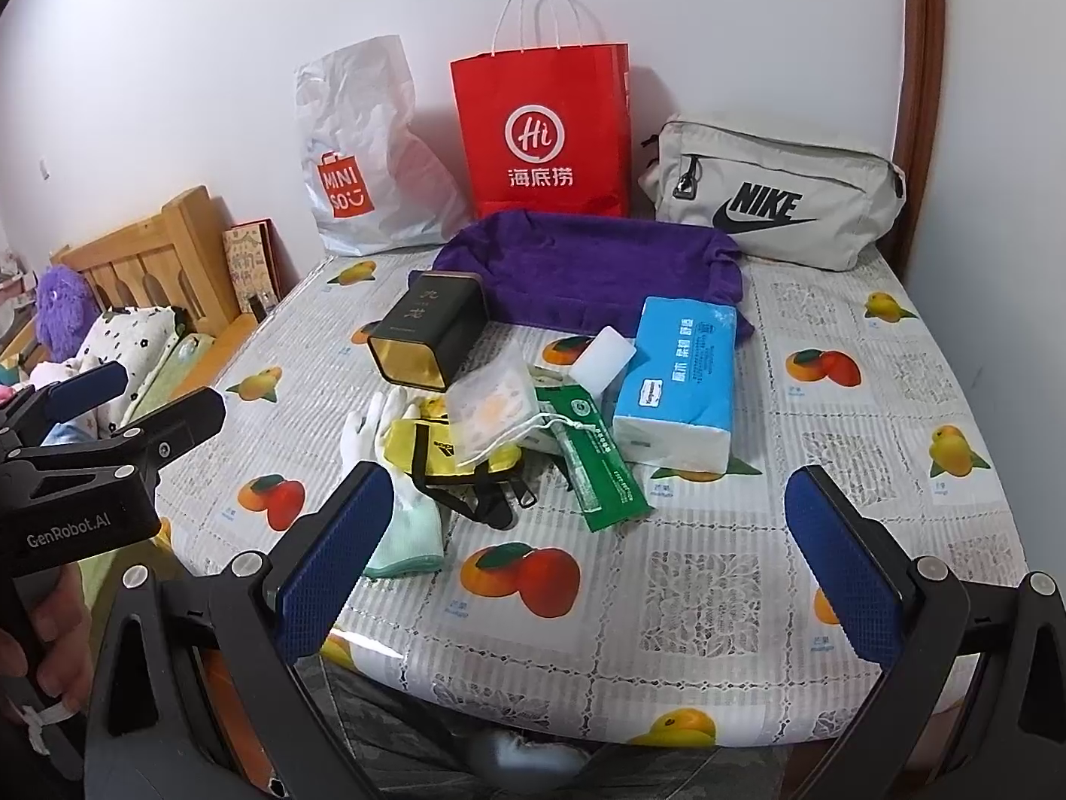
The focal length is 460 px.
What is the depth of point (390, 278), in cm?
61.7
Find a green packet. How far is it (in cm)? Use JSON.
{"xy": [599, 462], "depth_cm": 33.5}
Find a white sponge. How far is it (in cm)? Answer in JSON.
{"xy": [607, 353], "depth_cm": 35.7}
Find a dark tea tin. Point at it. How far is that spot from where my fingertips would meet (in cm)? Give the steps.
Where the fingertips would meet: at (593, 461), depth ≈ 12.9 cm
Dark tea tin: at (430, 338), depth ≈ 40.6 cm
Forward = object depth − fingertip depth = 40.6 − 12.9 = 27.7 cm
Right of the fingertips ≈ -14.6 cm
Down from the fingertips ≈ -3.3 cm
Straight-line distance = √(forward² + right² + down²) = √(27.7² + (-14.6)² + (-3.3)²) = 31.5 cm
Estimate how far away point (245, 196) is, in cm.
81.3
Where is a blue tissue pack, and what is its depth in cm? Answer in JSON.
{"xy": [682, 383], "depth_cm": 34.7}
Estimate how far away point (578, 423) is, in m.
0.354
